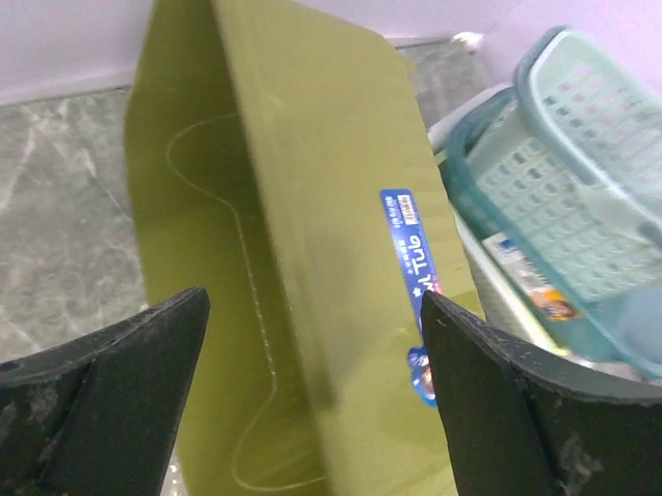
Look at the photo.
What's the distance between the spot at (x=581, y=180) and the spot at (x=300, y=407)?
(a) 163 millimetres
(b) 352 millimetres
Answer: b
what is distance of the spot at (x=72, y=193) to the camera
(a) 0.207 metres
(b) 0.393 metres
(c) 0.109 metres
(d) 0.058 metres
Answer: b
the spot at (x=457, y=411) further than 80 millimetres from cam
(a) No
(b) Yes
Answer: b
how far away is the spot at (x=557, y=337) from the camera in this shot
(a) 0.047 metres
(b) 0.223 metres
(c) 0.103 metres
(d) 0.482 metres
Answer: d
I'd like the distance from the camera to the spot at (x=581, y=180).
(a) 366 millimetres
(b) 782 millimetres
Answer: a
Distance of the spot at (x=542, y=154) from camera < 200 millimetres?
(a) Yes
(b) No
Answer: b
